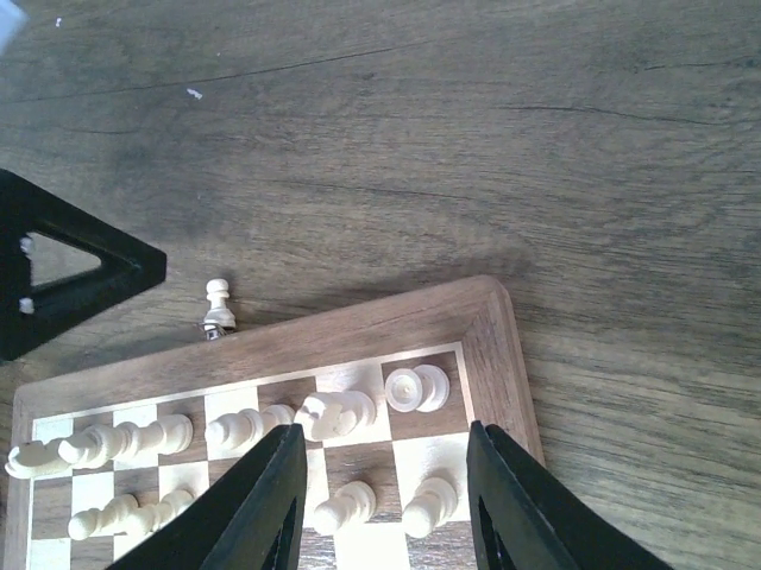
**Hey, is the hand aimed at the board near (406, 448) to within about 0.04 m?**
no

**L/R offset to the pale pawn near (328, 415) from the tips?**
left: 0.02 m

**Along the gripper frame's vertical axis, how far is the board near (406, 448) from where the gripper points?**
down: 0.06 m

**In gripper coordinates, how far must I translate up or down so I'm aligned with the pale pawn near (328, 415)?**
down: 0.04 m

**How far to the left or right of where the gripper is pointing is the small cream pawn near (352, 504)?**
left: 0.01 m

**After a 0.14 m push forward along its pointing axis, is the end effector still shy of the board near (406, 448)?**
no

